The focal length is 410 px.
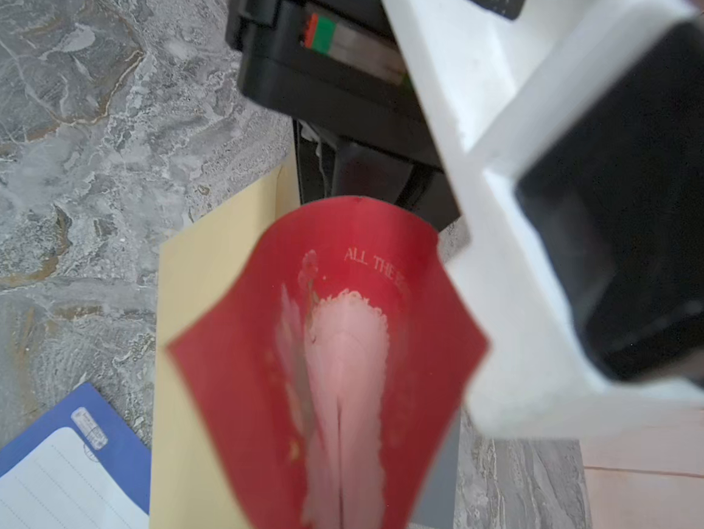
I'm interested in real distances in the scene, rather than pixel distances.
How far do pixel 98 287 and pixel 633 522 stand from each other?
2.091ft

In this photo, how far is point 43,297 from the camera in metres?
0.228

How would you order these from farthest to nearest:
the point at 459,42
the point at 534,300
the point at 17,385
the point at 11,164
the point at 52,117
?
the point at 52,117, the point at 11,164, the point at 17,385, the point at 459,42, the point at 534,300

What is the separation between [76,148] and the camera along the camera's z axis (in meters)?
0.261

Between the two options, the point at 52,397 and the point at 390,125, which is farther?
the point at 52,397

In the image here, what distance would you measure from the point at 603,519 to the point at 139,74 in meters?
0.692

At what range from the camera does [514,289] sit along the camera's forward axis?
6.2 centimetres

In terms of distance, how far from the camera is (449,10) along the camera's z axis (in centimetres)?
8.8

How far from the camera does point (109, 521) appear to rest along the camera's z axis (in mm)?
218

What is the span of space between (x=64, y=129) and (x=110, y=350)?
0.134 meters

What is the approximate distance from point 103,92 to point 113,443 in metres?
0.213

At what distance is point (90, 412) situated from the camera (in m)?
0.225

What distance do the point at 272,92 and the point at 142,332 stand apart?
0.214m

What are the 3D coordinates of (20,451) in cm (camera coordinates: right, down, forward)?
(-17.0, 9.0, 20.2)

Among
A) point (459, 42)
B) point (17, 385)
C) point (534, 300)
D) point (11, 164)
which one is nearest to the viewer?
point (534, 300)

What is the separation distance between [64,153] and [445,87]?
0.886ft

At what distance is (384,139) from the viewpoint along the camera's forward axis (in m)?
0.103

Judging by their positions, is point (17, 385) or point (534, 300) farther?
point (17, 385)

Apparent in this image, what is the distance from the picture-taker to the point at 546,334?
5.8cm

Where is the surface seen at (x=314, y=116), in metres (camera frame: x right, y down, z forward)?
(-0.009, -0.032, 0.096)

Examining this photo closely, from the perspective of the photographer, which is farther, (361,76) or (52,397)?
(52,397)

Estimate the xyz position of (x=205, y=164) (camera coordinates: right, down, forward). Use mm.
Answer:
(-112, -70, 313)

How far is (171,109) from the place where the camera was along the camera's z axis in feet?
1.010
